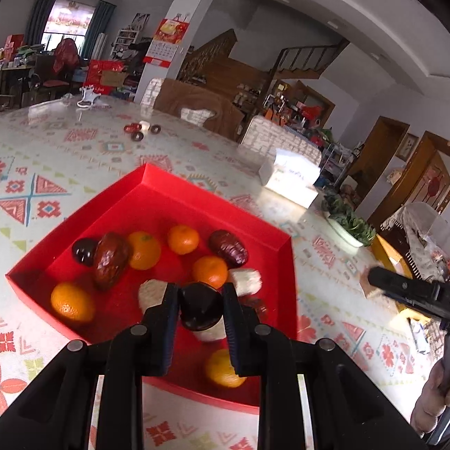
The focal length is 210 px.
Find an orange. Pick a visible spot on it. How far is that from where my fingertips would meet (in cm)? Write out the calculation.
Where the fingertips would meet: pixel (200, 288), depth ≈ 13.1 cm
Orange: pixel (146, 249), depth ≈ 18.2 cm
Forward = object depth − fingertip depth = 18.2 − 13.1 = 5.1 cm
Right of the fingertips ≈ -4.7 cm
Down from the fingertips ≈ -2.1 cm
Distance = √(forward² + right² + down²) = √(5.1² + (-4.7)² + (-2.1)²) = 7.2 cm
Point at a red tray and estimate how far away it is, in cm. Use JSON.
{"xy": [150, 200], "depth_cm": 27.8}
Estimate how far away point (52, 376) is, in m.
0.05
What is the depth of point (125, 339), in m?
0.07
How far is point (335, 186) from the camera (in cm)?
339.7
